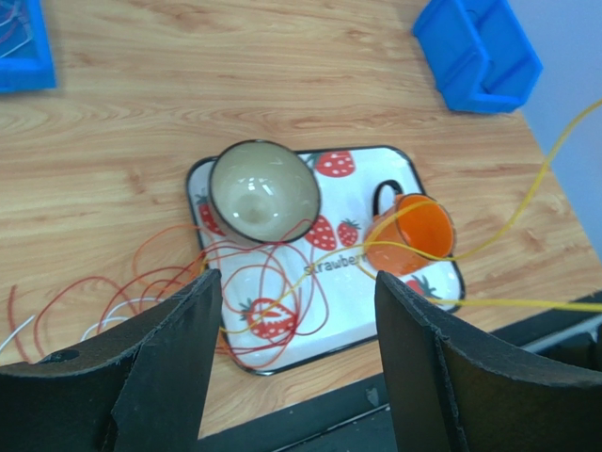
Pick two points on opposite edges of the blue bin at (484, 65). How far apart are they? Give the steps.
Physical span ≈ 18.5 cm
Edge pixels: (434, 76), (521, 29)
Apparent span = √((521 − 434)² + (76 − 29)²) = 99 px
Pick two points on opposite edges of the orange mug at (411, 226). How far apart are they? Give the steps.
Physical span ≈ 10.4 cm
Edge pixels: (403, 275), (418, 194)
Apparent span = √((418 − 403)² + (275 − 194)²) = 82 px
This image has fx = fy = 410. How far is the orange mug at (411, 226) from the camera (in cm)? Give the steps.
Depth = focal length × physical span ÷ apparent span = 410 × 10.4 ÷ 82 = 52.0 cm
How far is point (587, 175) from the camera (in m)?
0.81
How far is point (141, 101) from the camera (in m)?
0.51
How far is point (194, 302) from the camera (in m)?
0.11
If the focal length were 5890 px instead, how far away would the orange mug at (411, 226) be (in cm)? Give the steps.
Depth = focal length × physical span ÷ apparent span = 5890 × 10.4 ÷ 82 = 747.0 cm
